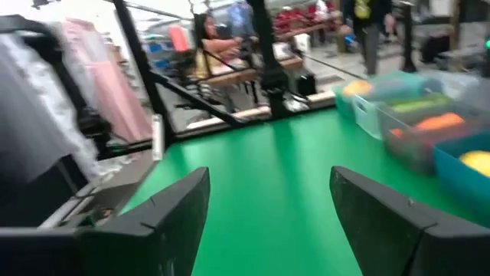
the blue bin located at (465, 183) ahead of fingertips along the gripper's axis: 6.2 inches.
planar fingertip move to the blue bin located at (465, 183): 9.8 inches to the right / 3.9 inches down.
